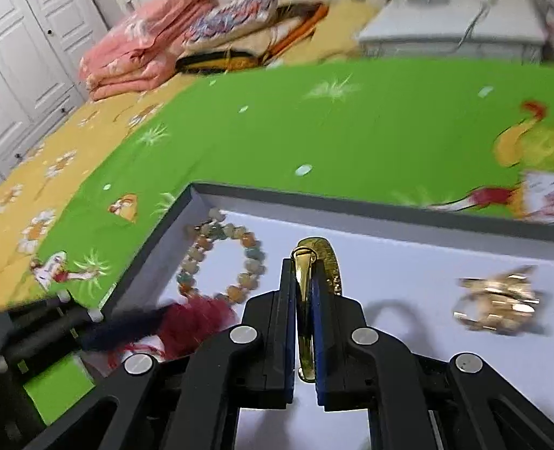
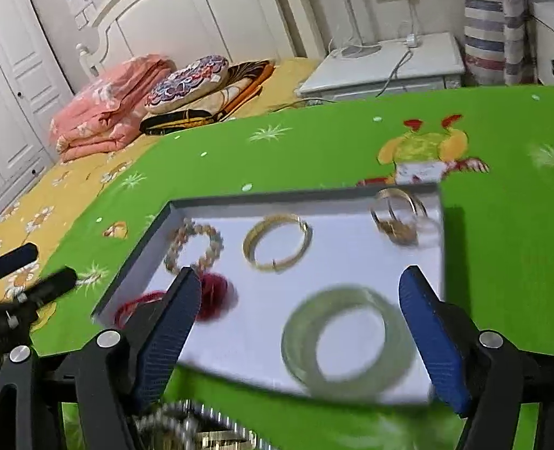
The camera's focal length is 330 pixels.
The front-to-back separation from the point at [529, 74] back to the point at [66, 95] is 58.3 in.
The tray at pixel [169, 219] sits 14.7 in from the camera.
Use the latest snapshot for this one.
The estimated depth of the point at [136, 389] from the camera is 2.5 in.
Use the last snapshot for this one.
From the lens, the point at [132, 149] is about 49.1 in away.
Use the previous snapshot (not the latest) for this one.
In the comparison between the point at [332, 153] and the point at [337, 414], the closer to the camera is the point at [337, 414].
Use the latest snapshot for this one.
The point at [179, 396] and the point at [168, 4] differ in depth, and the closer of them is the point at [179, 396].
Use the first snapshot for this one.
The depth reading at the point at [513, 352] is 4.9 in.
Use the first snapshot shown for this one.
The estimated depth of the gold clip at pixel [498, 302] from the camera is 5.3 in.
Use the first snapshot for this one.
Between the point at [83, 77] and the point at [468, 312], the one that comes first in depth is the point at [468, 312].
